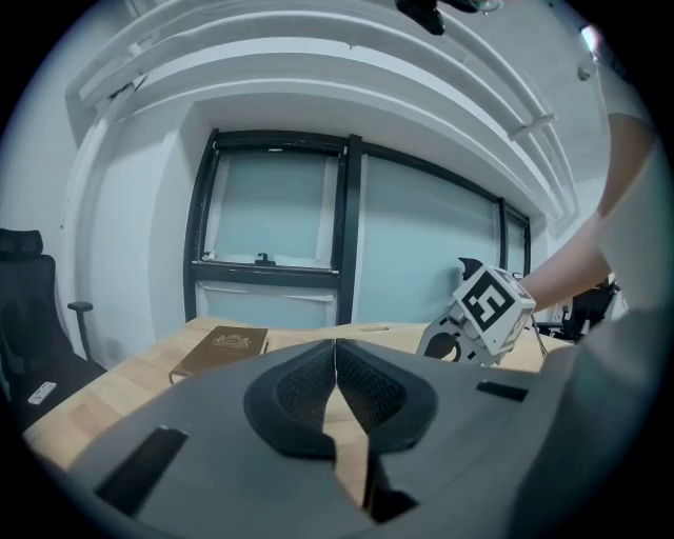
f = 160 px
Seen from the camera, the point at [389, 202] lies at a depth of 100.3 centimeters.
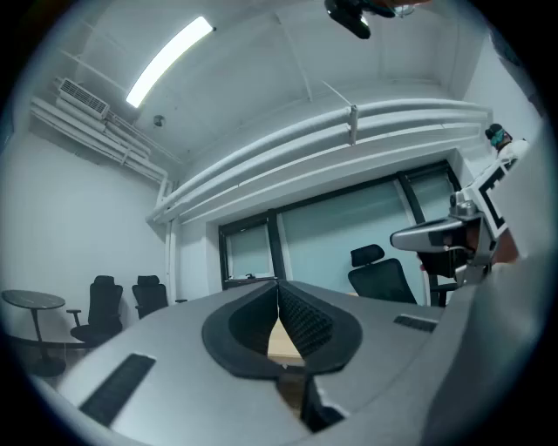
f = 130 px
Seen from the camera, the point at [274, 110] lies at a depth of 170.4 centimeters.
